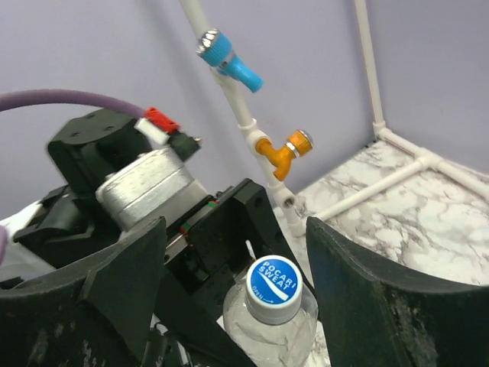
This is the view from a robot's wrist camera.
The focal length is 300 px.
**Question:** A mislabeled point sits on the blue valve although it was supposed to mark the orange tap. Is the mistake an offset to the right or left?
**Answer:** left

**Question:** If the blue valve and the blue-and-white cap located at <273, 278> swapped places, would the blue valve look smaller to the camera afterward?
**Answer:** no

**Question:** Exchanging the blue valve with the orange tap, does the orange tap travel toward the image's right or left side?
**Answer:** left

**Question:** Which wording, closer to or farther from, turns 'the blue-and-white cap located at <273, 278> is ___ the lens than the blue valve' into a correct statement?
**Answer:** closer to

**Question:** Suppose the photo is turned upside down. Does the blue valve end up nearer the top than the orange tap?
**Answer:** no

